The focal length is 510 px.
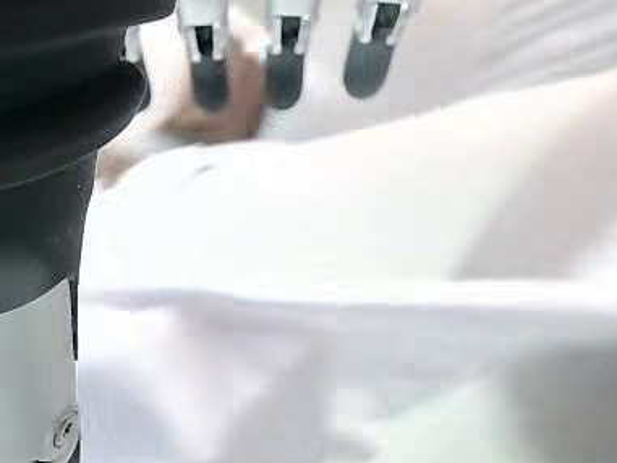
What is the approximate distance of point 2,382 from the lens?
62mm

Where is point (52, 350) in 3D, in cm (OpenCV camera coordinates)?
(-3.5, 1.7, 6.6)

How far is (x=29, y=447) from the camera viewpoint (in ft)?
0.23

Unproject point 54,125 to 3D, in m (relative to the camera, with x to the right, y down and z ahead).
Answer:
(-0.026, -0.011, 0.049)

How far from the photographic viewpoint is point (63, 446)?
0.254 feet

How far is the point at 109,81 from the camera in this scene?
0.188 ft

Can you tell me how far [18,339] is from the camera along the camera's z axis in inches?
2.37

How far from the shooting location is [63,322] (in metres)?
0.07

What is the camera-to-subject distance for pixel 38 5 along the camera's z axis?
0.04m

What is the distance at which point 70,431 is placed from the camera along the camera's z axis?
77 mm

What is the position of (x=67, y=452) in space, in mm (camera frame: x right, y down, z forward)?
(-40, 37, 79)

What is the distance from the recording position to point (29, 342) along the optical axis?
6.2cm
